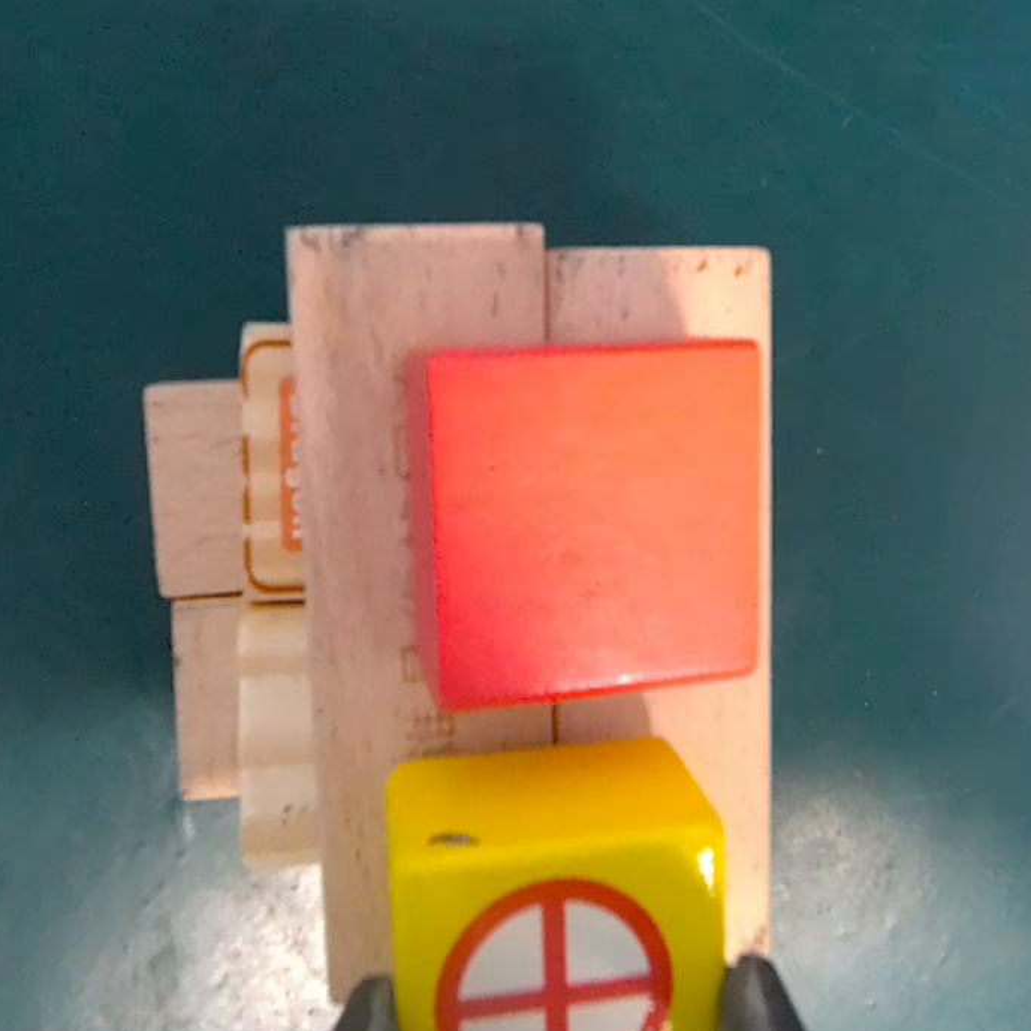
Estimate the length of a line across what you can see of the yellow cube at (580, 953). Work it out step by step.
Physical span ≈ 2.7 cm
Edges: (395, 969), (724, 942)
Span in pixels = √((724 - 395)² + (969 - 942)²) = 330 px
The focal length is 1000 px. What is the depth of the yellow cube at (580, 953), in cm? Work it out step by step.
Distance from the camera = focal length × physical span / span in pixels = 1000 × 2.7 / 330 = 8.2 cm
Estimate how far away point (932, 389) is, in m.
0.16
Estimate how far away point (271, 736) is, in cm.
11.1
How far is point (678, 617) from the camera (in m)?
0.09
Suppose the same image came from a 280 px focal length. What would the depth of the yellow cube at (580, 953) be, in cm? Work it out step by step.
Distance from the camera = focal length × physical span / span in pixels = 280 × 2.7 / 330 = 2.3 cm
